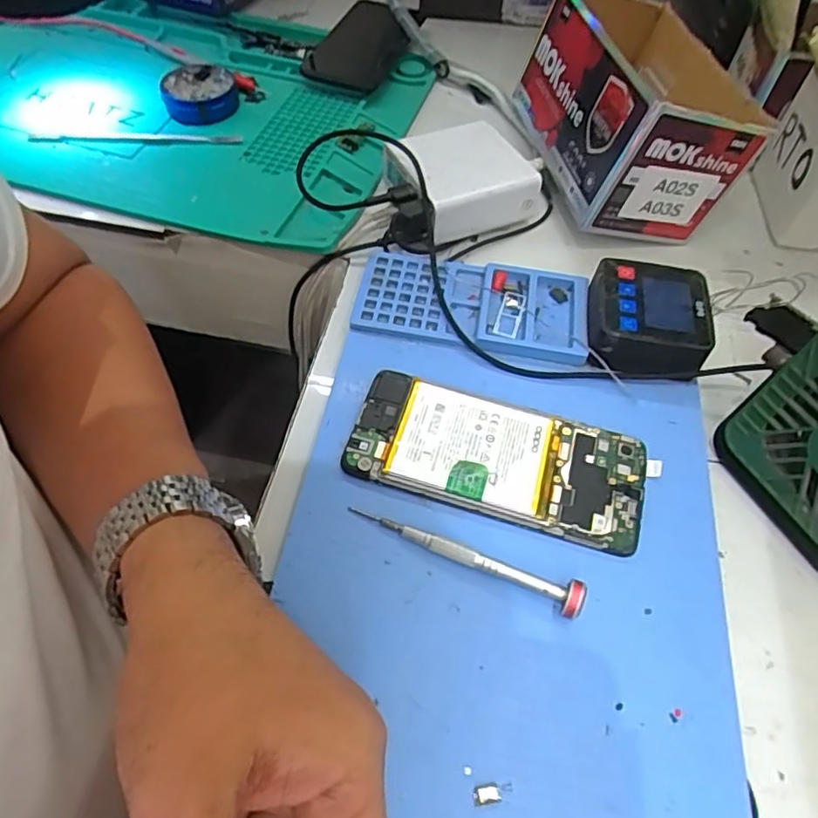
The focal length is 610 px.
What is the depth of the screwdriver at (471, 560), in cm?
30.3
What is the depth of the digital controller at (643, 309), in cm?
38.6
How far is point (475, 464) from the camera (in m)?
0.332
